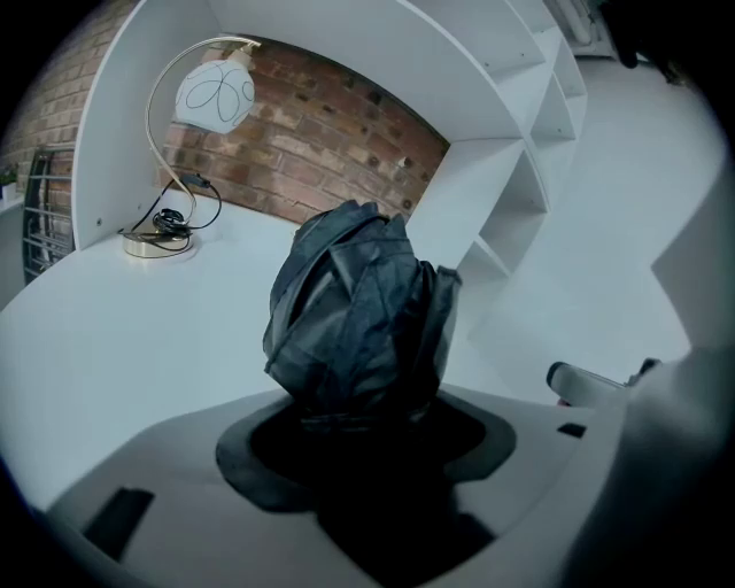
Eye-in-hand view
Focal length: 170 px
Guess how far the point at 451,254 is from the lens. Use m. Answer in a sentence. From the viewpoint of this photo, the point at 451,254 is 0.35 metres away.
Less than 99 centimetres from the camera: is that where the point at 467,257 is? yes
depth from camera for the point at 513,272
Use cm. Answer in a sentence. Along the camera's viewing axis, the point at 513,272 is 44 centimetres out.
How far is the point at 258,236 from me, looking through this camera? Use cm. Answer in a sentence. The estimated depth of the point at 258,236 from the camera is 37 centimetres.
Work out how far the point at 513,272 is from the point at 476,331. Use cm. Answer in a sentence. The real-world distance between the point at 513,272 and the point at 476,331 is approximately 22 centimetres.
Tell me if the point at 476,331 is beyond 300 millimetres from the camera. yes
